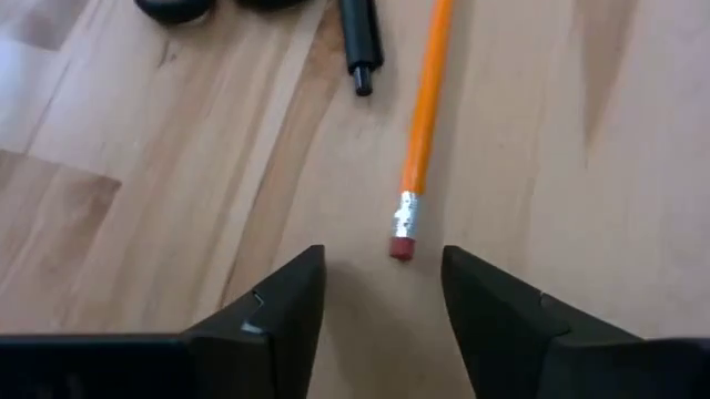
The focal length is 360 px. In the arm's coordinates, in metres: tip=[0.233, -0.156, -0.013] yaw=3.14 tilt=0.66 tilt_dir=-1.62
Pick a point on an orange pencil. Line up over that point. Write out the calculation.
Orange pencil: pixel (423, 122)
Spot straight below the gripper: (389, 266)
Offset right in the image: about 0.013 m
Offset up in the image: about 0.047 m
Image right, in the arm's axes = (cos(yaw), sin(yaw)) = (cos(3.14), sin(3.14)) = (-1.000, 0.002)
Image up, in the arm's axes = (-sin(yaw), cos(yaw)) = (-0.002, -1.000)
Move = offset right * image right + offset up * image up = 0.013 * (-1.000, 0.002) + 0.047 * (-0.002, -1.000) = (-0.013, -0.047) m
Target = tip + move = (0.233, -0.156) + (-0.013, -0.047) = (0.220, -0.203) m
Length of the move = sqrt((-0.013)^2 + (-0.047)^2) = 0.049 m
Already lined up (within 0.02 m)? 0.049 >= 0.02, so no
